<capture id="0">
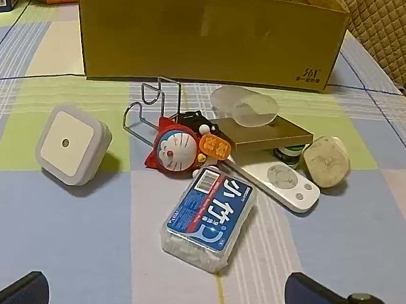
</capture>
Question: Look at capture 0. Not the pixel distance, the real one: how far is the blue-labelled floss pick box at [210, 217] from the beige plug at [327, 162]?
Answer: ~14.5 cm

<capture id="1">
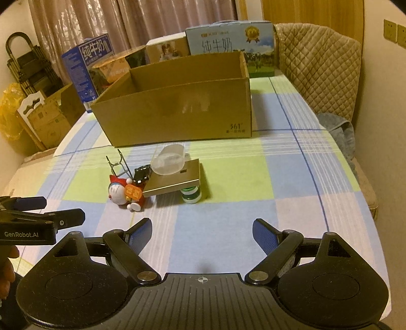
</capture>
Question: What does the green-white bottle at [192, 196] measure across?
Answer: I'd put it at 3.0 cm.

